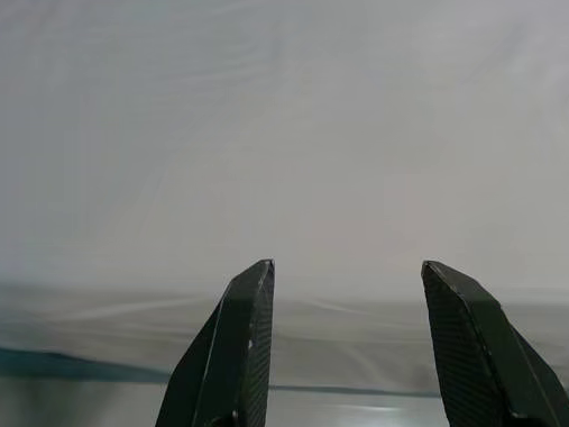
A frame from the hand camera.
i need the depth for point [330, 199]
Measure in inches.
Answer:
Its depth is about 16.7 inches.
How far into the scene is point [172, 400], counting from the camera in inches?
Answer:
The camera is 2.8 inches from point [172, 400].
Along the viewing direction, how far away is point [323, 210] in inches?
Answer:
Somewhere near 16.5 inches.
Point [544, 188] is how far from the camera in inches?
Answer:
Point [544, 188] sits about 16.7 inches away.
How far away from the viewer does point [559, 208] sit in inches?
Answer:
Its depth is about 16.3 inches.
